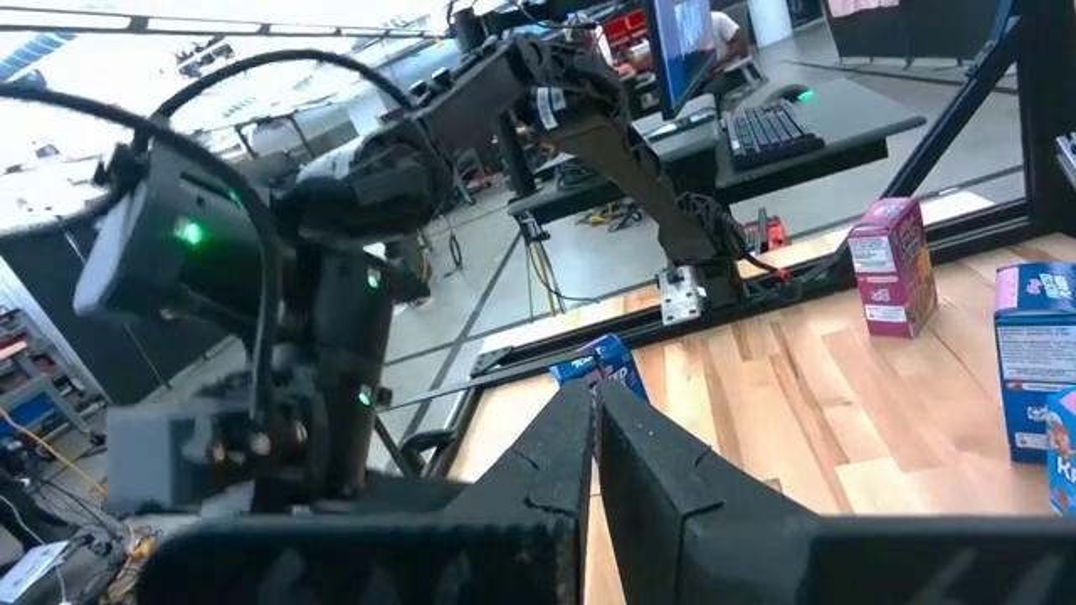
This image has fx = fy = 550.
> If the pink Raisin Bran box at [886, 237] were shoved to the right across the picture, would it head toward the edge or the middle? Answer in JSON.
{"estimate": "the edge"}
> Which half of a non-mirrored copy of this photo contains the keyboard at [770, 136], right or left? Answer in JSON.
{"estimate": "right"}
